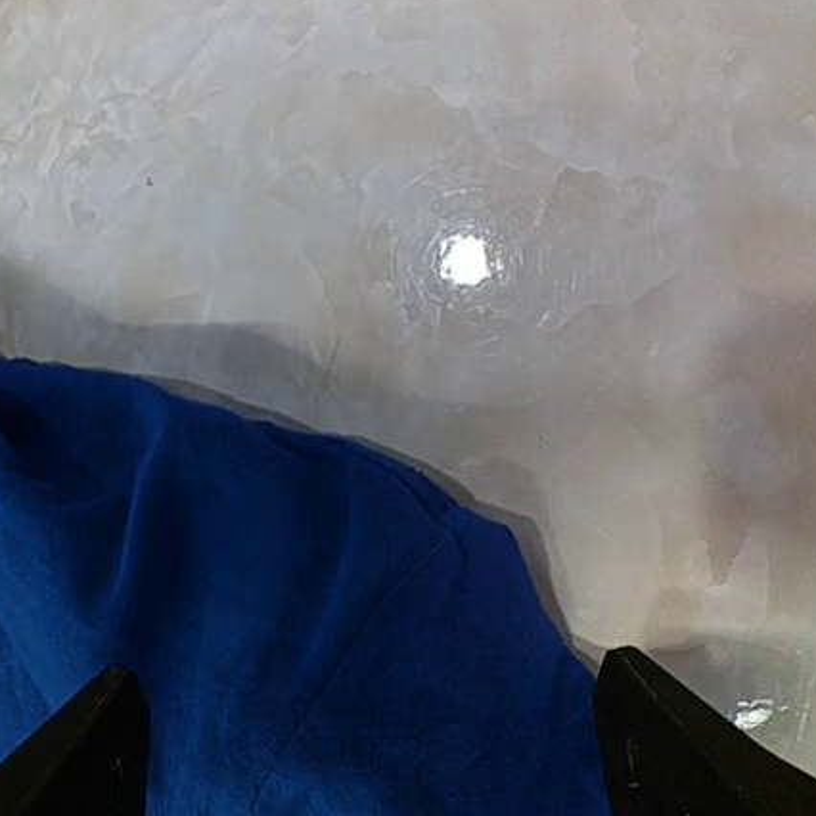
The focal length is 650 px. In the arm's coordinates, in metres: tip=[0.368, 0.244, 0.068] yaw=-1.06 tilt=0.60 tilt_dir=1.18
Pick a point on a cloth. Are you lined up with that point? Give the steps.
Cloth: pixel (341, 644)
Spot straight below the gripper: (392, 662)
Offset right in the picture ≈ -0.009 m
Offset up in the picture ≈ 0.003 m
Picture right, in the arm's axes = (cos(yaw), sin(yaw)) = (cos(-1.06), sin(-1.06)) = (0.489, -0.872)
Picture up, in the arm's axes = (-sin(yaw), cos(yaw)) = (0.872, 0.489)
Move = offset right * picture right + offset up * picture up = -0.009 * (0.489, -0.872) + 0.003 * (0.872, 0.489) = (-0.002, 0.009) m
Target = tip + move = (0.368, 0.244) + (-0.002, 0.009) = (0.366, 0.253) m
Distance to move = sqrt((-0.002)^2 + 0.009^2) = 0.009 m
Lined up (within 0.02 m)? 0.009 < 0.02, so yes
